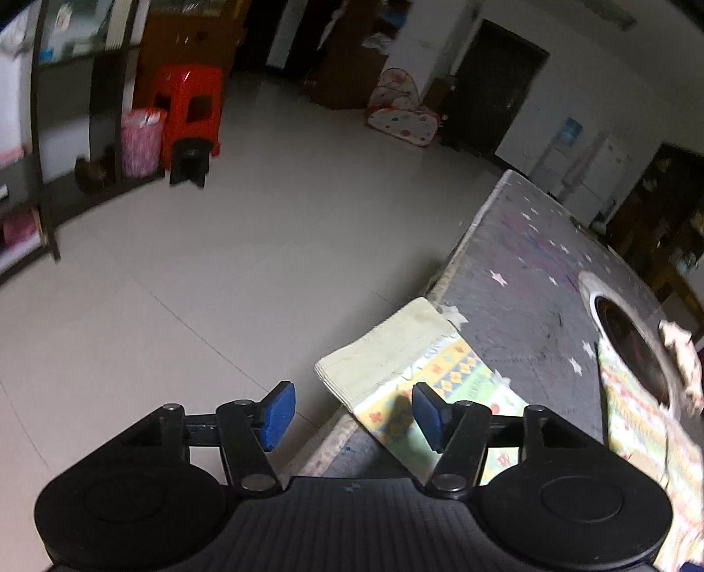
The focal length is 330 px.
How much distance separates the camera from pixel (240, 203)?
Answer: 1.392 meters
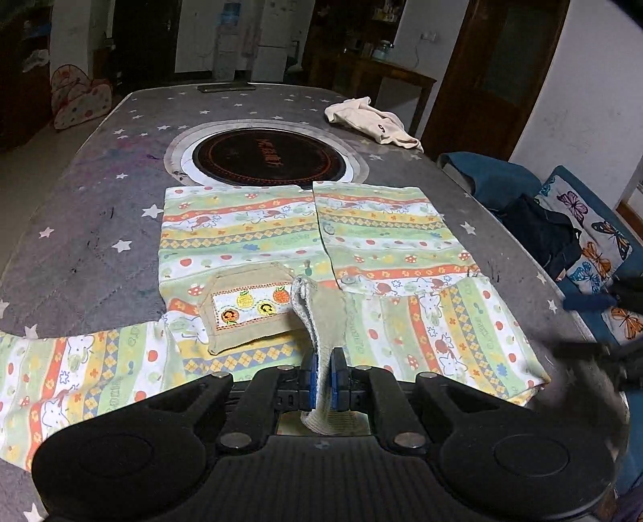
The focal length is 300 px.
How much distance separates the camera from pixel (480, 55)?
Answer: 1.637 meters
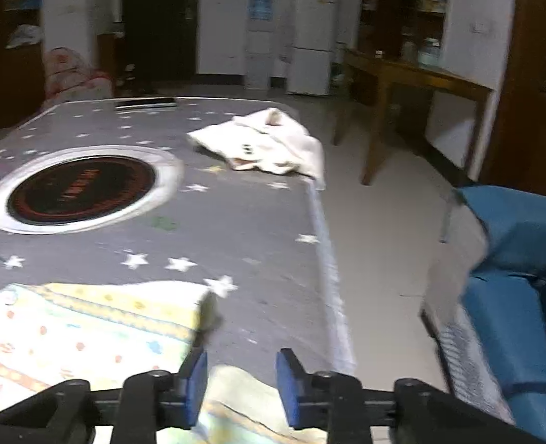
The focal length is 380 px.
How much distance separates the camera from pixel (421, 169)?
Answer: 2.732 meters
